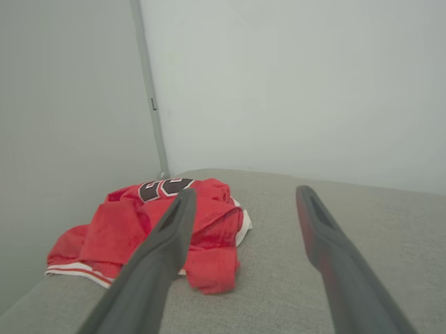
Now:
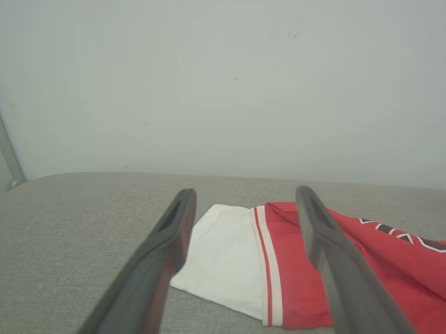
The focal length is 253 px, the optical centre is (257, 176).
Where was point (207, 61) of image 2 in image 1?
[337, 74]
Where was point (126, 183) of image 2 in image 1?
[264, 180]
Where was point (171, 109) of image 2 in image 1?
[296, 118]
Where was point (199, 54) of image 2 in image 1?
[330, 68]
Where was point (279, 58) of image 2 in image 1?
[411, 68]
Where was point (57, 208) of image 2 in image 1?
hidden
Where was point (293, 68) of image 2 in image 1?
[426, 78]
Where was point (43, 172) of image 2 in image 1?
[183, 167]
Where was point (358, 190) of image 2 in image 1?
out of view
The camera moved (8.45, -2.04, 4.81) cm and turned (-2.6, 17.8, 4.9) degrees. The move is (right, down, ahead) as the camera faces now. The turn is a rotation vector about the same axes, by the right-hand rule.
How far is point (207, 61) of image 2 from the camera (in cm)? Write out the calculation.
Same point in image 1: (337, 74)
Lens distortion: small
With the camera's turn undone = (337, 74) rotated by (2.6, -17.8, -4.9) degrees = (248, 62)
Parallax in x = 248 − 207 = 41 px
Pixels from centre = 248 − 257 = -9 px
Depth = (focal length × move right − pixels from centre × move ahead) / parallax = (253 × 8.45 − (-9) × 4.81) / 41 = (2137.85 − (-43.29)) / 41 = 2181.14 / 41 = 53.2 cm
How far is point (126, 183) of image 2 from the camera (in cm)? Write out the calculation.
Same point in image 1: (264, 180)
Lens distortion: small
With the camera's turn undone = (264, 180) rotated by (2.6, -17.8, -4.9) degrees = (183, 171)
Parallax in x = 183 − 126 = 57 px
Pixels from centre = 183 − 257 = -74 px
Depth = (focal length × move right − pixels from centre × move ahead) / parallax = (253 × 8.45 − (-74) × 4.81) / 57 = (2137.85 − (-355.94)) / 57 = 2493.79 / 57 = 43.8 cm
